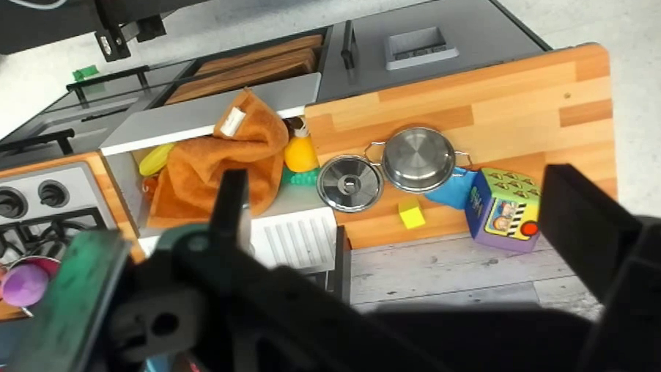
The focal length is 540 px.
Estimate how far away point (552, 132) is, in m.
0.731
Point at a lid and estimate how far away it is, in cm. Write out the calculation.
Pixel: (347, 179)
Endpoints: (329, 160), (367, 207)
Span in pixels = sqrt((367 - 329)^2 + (207 - 160)^2) = 60 px
Physical span: about 8.9 cm
Distance from the camera = focal length * physical span / span in pixels = 540 * 8.9 / 60 = 80.1 cm
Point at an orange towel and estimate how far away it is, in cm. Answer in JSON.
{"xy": [201, 157], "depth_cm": 79.8}
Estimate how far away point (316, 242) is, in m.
0.828
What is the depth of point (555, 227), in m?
0.144
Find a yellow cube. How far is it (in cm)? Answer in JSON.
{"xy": [410, 208], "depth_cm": 77.4}
